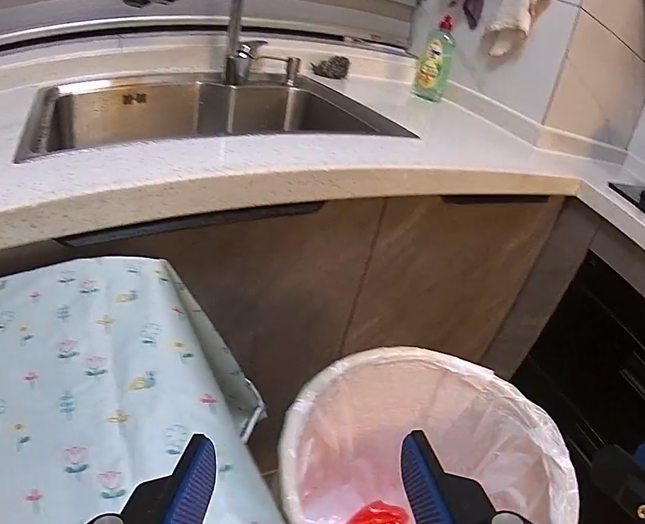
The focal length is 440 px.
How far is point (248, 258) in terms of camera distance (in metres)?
0.516

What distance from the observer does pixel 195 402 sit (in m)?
0.271

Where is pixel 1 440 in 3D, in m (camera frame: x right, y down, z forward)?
(-0.210, 0.108, 0.209)

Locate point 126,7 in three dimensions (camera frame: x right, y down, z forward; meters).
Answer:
(-0.401, -0.560, 0.747)

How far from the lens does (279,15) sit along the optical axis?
36.75 inches

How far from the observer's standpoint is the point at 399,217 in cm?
60.7

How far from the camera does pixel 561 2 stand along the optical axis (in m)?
0.723

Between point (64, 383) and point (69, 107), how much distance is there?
0.648m

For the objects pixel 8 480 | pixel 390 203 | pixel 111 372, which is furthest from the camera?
pixel 390 203

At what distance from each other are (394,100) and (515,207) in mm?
347

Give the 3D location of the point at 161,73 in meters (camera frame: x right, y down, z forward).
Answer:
(-0.327, -0.403, 0.809)

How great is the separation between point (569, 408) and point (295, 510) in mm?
900

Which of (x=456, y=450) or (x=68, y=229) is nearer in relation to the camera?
(x=68, y=229)

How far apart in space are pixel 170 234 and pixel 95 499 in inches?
11.59

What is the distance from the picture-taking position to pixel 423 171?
0.554 m

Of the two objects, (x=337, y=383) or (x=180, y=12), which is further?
(x=180, y=12)

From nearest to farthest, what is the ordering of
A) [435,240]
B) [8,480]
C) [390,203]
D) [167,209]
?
[8,480] < [167,209] < [390,203] < [435,240]

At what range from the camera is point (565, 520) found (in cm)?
25.6

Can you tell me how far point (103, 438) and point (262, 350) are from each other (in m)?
0.398

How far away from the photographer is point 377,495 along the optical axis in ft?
1.478

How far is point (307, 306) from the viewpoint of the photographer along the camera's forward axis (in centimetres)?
62.1

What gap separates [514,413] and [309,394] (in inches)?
7.74

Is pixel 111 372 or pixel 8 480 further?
pixel 111 372
